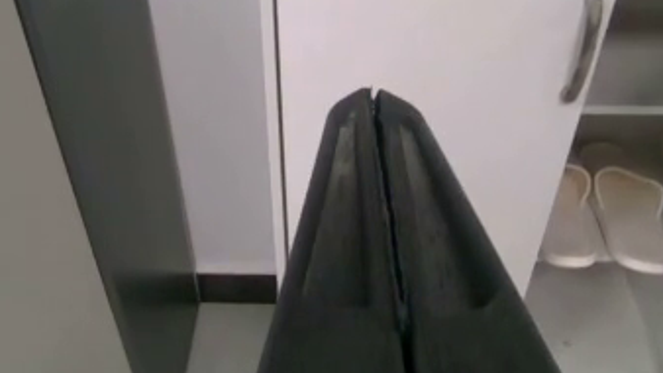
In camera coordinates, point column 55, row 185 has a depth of 62.0 cm.
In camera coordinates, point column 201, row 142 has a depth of 97.5 cm.
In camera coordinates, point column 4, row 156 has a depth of 59.6 cm.
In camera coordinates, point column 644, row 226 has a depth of 82.5 cm.
